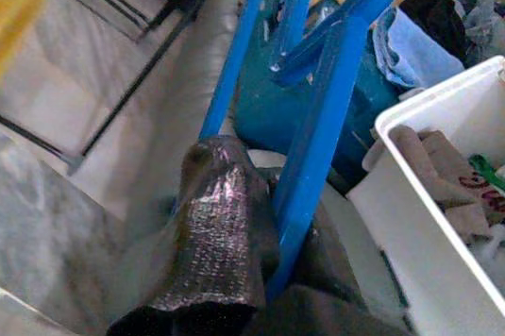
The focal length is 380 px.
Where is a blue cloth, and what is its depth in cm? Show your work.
Position in the image: (412, 59)
Endpoints: (389, 81), (428, 35)
Size in pixels = sqrt((428 - 389)^2 + (81 - 35)^2) = 60 px
Real size ≈ 9.4 cm
Depth = focal length * real size / size in pixels = 380 * 9.4 / 60 = 59.5 cm
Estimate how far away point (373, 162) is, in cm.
47.7
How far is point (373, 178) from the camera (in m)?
0.473
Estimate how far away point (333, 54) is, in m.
0.075
